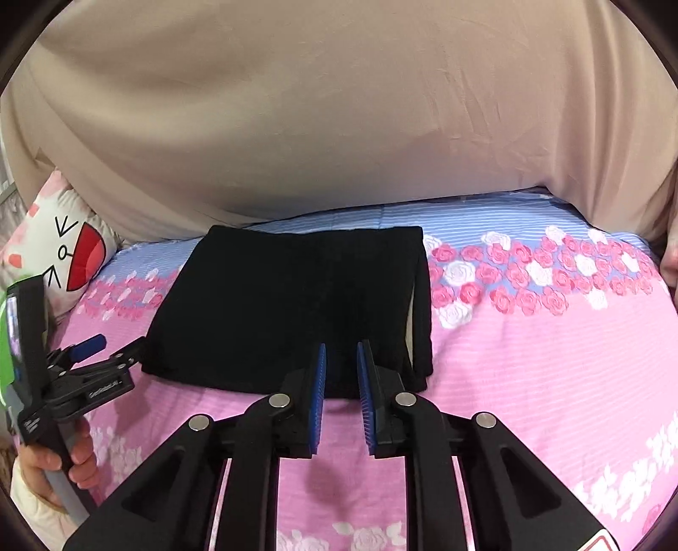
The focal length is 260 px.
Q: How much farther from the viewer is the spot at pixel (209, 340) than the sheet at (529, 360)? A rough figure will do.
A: It's 0.04 m deeper.
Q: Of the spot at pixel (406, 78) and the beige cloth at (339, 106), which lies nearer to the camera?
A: The spot at pixel (406, 78) is the nearer one.
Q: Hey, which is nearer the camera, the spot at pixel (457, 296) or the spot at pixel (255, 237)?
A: the spot at pixel (457, 296)
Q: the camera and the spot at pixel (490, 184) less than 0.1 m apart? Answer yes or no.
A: No.
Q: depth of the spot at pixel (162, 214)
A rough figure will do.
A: 0.39 m or so.
